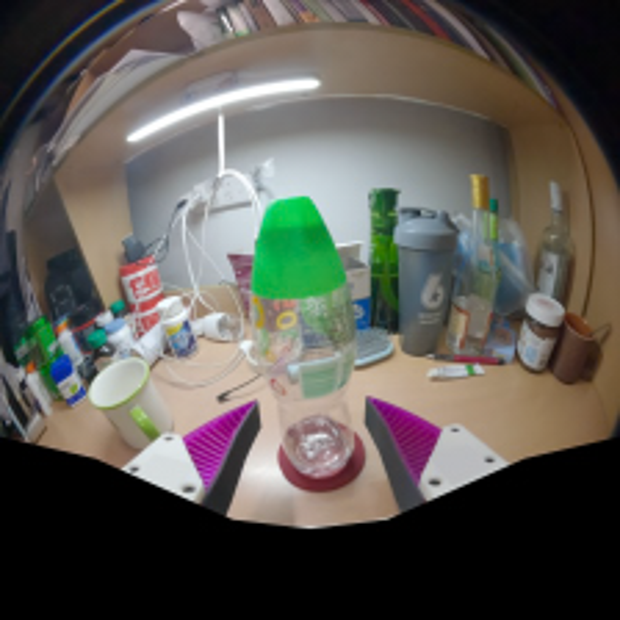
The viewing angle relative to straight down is 65 degrees.
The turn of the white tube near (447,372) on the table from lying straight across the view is 13 degrees.
